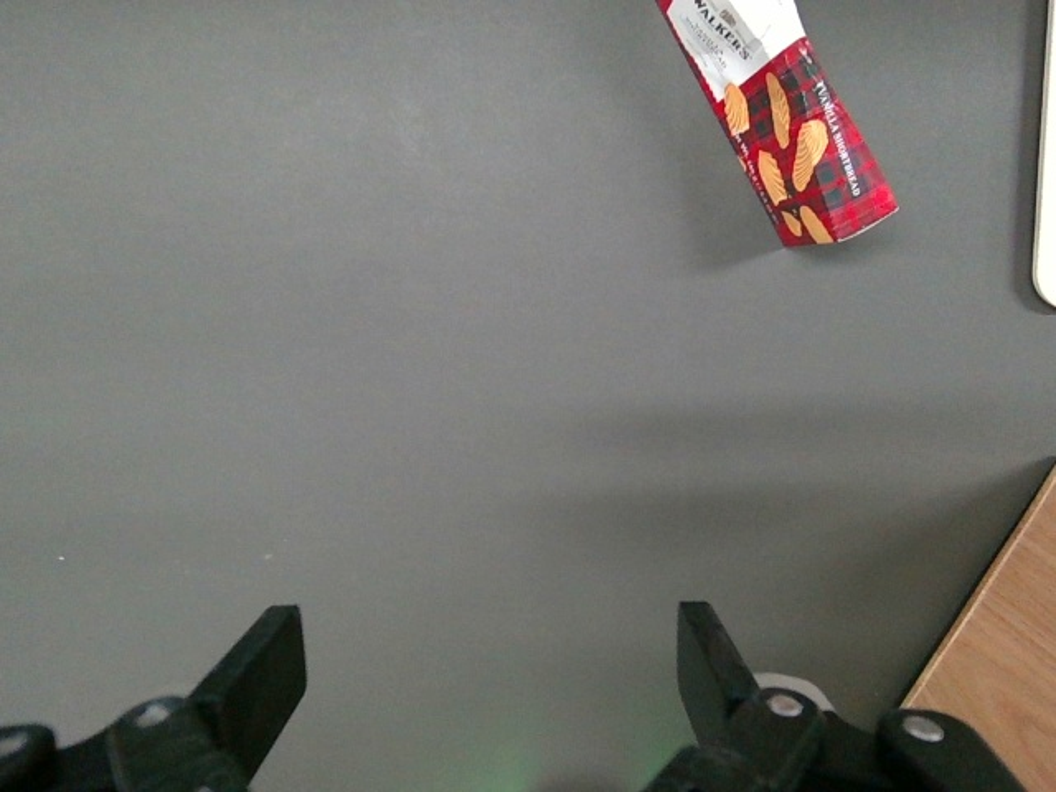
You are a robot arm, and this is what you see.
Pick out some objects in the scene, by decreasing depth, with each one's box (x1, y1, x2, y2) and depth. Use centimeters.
1. brown wooden board: [904, 469, 1056, 792]; 50.2 cm
2. red tartan cookie box: [657, 0, 898, 246]; 40.3 cm

